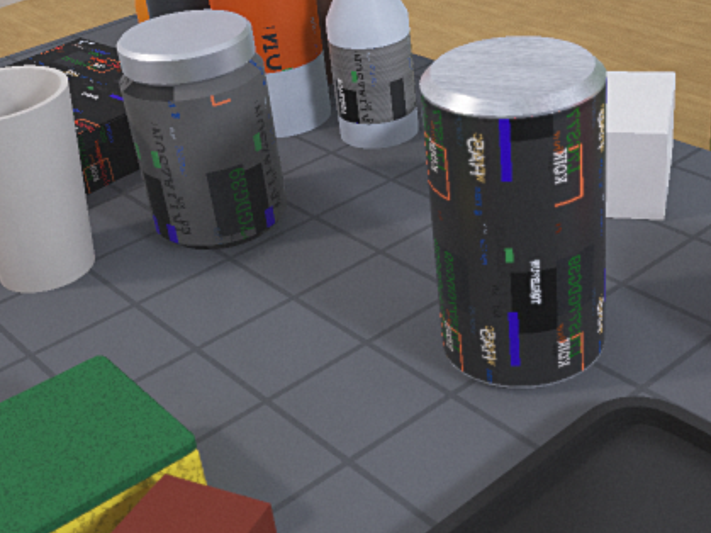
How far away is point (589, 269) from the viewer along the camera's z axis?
1.321ft

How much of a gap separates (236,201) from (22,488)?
0.21 m

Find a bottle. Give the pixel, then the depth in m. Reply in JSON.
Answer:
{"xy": [370, 55], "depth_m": 0.593}

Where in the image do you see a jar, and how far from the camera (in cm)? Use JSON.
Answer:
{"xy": [202, 128], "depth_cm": 50.6}

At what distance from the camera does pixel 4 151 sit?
484mm

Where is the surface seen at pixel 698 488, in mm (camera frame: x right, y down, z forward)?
(116, 75, 366)

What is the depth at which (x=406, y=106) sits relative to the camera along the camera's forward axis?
617 millimetres

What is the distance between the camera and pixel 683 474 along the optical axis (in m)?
0.37

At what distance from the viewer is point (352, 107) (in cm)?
61.4

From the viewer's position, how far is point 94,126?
60.5 centimetres

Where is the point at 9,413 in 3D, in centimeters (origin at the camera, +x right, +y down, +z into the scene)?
(-11.9, 5.1, 38.6)

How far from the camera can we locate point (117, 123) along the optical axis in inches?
24.14

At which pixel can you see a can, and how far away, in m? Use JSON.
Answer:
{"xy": [518, 207], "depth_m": 0.379}

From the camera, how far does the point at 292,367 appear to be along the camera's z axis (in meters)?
0.46
